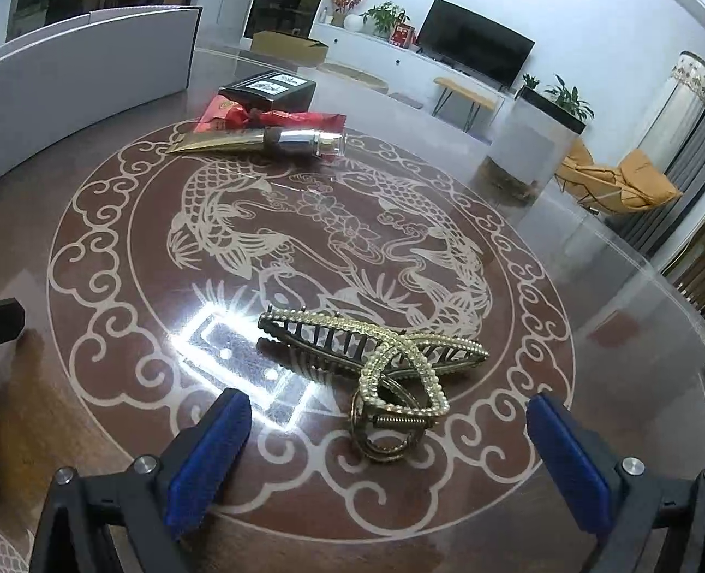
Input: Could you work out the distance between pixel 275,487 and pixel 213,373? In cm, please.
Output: Somewhere around 4.5 centimetres.
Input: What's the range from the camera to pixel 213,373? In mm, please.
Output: 109 millimetres.
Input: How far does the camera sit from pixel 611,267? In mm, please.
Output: 285 millimetres or so.
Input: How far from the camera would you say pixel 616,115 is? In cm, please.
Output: Around 173.0 centimetres.
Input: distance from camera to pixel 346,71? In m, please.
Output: 2.276 metres.
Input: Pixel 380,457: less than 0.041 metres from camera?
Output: No.
